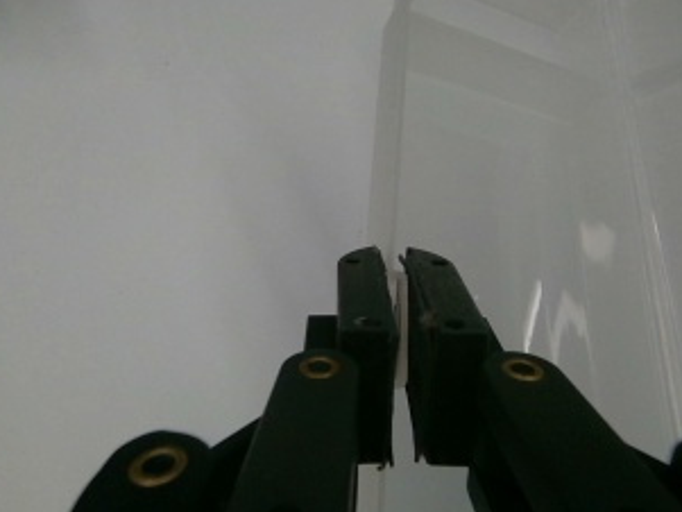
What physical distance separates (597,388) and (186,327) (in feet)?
0.438

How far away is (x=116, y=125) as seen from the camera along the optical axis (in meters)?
0.220

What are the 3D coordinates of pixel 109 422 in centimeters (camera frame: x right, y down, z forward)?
(-7.7, 5.5, 16.3)

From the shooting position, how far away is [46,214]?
0.646 ft

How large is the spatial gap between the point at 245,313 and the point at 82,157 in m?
0.103

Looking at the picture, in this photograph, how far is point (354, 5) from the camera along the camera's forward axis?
27.1cm

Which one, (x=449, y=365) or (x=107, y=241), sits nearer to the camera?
(x=449, y=365)

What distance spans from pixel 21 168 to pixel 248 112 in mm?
99

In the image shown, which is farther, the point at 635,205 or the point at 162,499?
the point at 635,205

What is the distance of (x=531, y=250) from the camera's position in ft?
0.475

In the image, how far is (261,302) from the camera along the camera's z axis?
0.186 m

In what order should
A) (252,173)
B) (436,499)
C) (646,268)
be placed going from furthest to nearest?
(252,173), (646,268), (436,499)

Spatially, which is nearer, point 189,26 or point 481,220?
point 481,220

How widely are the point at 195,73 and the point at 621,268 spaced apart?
0.665 feet

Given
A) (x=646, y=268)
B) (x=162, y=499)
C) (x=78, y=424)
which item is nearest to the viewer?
(x=162, y=499)

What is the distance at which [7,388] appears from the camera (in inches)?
6.52

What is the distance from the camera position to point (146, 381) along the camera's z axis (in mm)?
170

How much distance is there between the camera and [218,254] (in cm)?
19.4

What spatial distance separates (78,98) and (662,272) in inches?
9.49

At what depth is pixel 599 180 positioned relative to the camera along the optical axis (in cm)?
15.5

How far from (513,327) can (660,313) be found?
37 mm

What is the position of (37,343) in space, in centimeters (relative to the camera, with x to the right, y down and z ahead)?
(-10.7, 3.1, 17.3)

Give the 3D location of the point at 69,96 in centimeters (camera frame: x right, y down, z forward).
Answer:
(-12.6, -7.4, 22.6)
